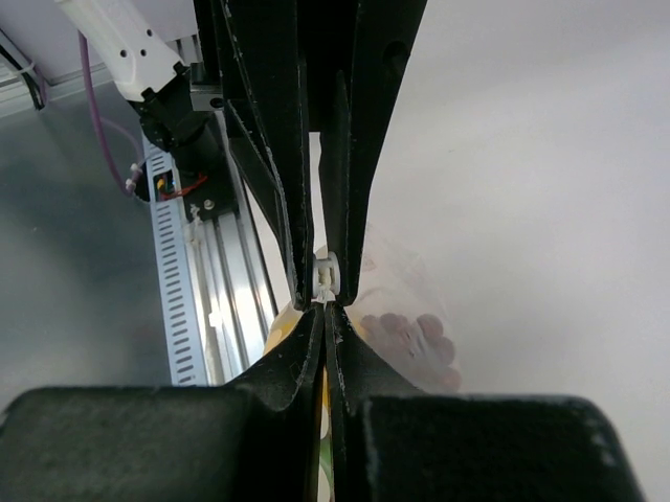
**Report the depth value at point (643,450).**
36.1cm

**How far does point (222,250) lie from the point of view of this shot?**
52.0cm

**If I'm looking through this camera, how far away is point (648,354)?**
39.5cm

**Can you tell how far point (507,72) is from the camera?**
58.7cm

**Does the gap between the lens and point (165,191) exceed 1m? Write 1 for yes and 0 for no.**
0

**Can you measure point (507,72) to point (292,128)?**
58.5cm

